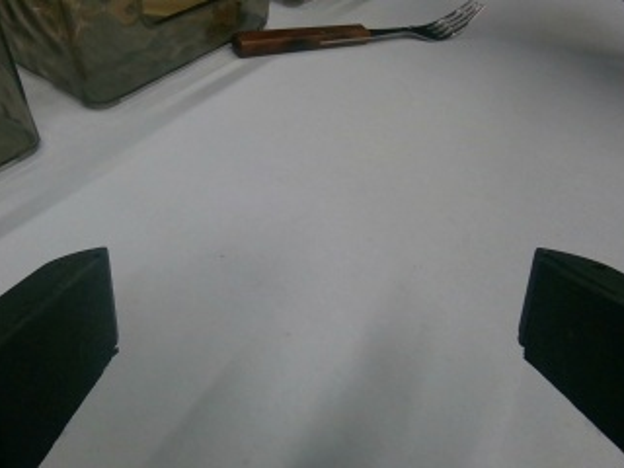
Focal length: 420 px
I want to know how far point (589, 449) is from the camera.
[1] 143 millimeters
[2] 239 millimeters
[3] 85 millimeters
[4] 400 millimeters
1
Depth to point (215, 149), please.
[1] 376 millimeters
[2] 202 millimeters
2
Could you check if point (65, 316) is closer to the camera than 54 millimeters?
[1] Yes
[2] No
2
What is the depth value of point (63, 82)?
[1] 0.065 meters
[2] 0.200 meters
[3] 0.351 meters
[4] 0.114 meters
2
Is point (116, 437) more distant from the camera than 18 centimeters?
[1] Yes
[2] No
2
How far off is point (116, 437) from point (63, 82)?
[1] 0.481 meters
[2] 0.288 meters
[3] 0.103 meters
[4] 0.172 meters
4
